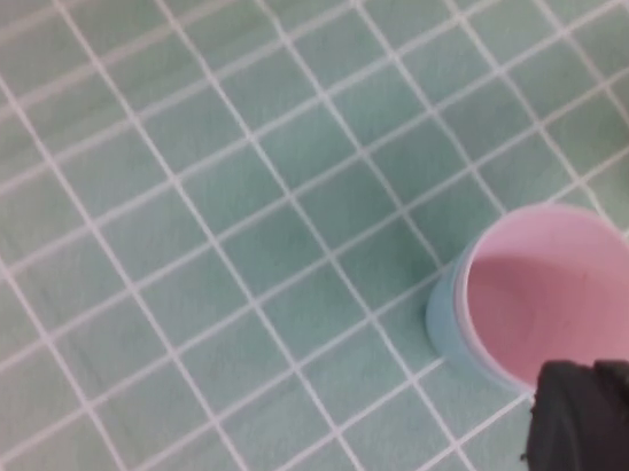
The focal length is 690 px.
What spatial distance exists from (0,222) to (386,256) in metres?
0.19

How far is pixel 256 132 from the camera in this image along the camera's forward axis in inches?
13.97

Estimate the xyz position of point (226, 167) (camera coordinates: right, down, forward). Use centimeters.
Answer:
(-4.4, -3.4, 35.0)

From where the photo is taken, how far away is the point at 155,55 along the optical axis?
360mm

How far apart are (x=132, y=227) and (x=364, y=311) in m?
0.12

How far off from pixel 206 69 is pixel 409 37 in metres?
0.11

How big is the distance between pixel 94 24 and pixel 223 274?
147 mm

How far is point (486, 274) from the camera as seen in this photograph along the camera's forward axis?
336mm

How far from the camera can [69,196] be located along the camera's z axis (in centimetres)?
34.2

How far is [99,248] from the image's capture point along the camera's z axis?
338 millimetres

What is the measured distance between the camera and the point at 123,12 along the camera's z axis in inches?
14.36

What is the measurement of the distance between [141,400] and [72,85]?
6.34 inches

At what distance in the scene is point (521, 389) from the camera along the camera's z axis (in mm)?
256

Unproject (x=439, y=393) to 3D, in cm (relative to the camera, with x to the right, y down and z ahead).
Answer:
(6.0, 7.6, 33.3)

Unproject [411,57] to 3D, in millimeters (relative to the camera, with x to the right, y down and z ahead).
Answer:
(51, -94, 367)

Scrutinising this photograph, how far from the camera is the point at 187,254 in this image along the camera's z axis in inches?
13.39

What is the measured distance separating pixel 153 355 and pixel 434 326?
0.434ft

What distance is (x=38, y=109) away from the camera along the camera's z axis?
351 mm
